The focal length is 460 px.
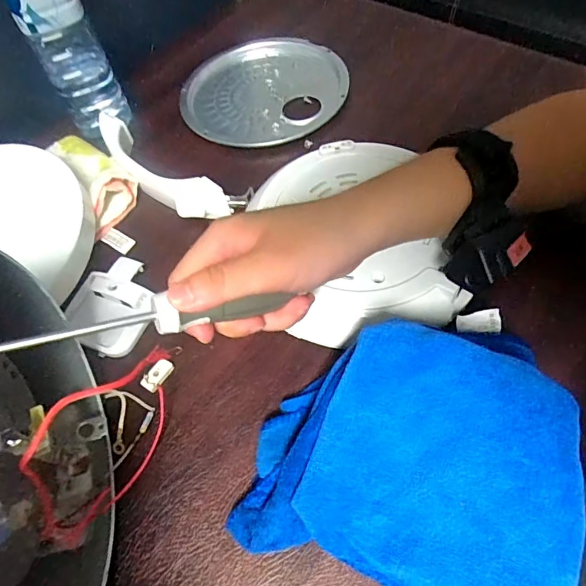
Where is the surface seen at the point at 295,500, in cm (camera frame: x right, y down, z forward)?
(0.1, 11.4, 25.1)

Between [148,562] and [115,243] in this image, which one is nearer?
[148,562]

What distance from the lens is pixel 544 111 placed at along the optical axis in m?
0.319

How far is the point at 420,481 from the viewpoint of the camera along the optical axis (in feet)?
0.788

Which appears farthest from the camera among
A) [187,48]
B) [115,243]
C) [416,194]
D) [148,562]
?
[187,48]

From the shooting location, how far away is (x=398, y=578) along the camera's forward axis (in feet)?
0.781

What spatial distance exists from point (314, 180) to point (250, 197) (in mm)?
62

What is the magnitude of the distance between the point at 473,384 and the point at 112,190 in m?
0.349

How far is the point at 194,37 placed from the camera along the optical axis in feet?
2.025

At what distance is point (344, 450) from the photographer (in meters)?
0.253

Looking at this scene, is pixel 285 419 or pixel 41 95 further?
pixel 41 95

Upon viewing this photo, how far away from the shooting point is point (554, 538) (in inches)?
8.03

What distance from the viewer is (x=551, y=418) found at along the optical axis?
225 mm

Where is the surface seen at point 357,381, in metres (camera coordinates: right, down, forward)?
(0.037, 0.051, 0.263)

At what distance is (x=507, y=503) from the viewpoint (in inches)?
8.41

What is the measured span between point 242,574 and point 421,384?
16.0 cm

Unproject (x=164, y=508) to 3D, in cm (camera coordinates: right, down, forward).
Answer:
(-8.4, 14.1, 29.9)

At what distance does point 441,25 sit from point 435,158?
0.387 metres

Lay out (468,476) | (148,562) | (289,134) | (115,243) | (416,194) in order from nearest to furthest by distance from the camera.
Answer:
(468,476) < (416,194) < (148,562) < (115,243) < (289,134)

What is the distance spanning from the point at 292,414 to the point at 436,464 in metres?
0.101

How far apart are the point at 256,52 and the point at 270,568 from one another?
53.2cm

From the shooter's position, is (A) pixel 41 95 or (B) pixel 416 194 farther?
(A) pixel 41 95

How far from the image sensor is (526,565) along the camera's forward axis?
201 millimetres
